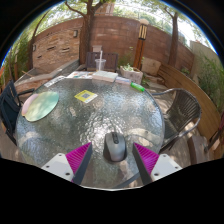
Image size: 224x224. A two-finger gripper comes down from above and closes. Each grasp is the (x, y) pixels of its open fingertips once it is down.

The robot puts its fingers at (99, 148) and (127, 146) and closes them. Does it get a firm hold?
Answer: Yes

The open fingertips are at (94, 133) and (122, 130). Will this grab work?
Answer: No

